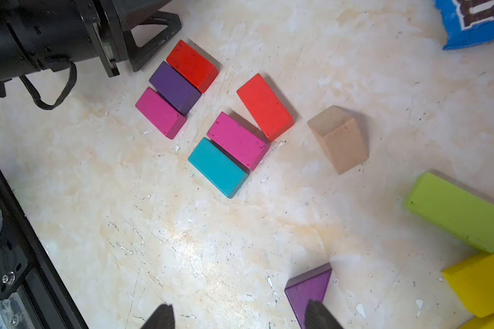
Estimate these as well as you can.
Prompt: real length of the tan block at (x=336, y=129)? Measure in millimetres. A rough figure will do. Just the number.
Response: 56

Prompt: Set the gripper width for the purple block at (x=175, y=88): how wide is it? Measure in millimetres. A rough figure will do. Just the number.
Response: 31

Prompt: Please tell me whether the teal block at (x=224, y=173) or the tan block at (x=336, y=129) is farther from the camera.
Response: teal block

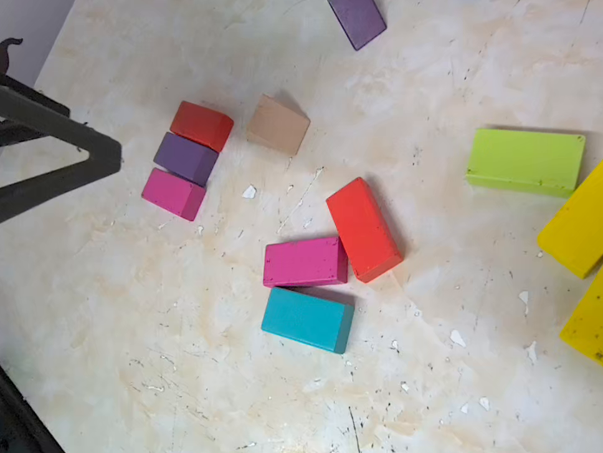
Prompt: Set the gripper width for the magenta block at (x=304, y=262): how wide is it? Measure in millimetres. A rough figure will do. Just the number.
Response: 30

